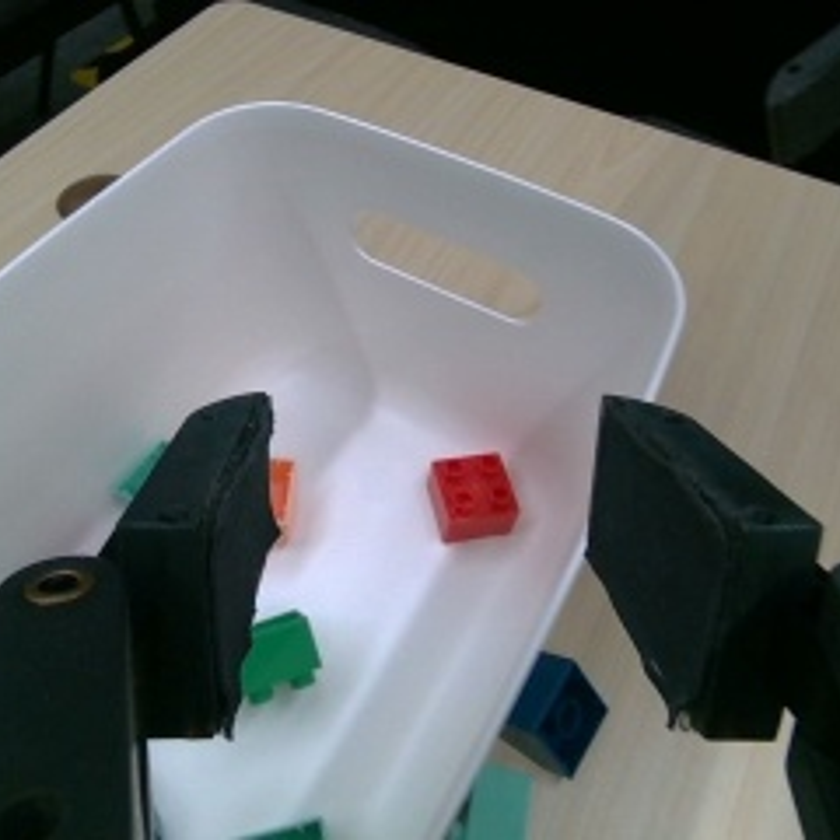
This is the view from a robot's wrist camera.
Input: If the white bin at (x=204, y=292) swapped spots with whatever lies at the centre of the frame, would the white bin at (x=204, y=292) head right or left?
Output: right
Input: Measured horizontally, which side edge of the photo is a shorter distance from the white bin at (x=204, y=292): right or left?
Output: left
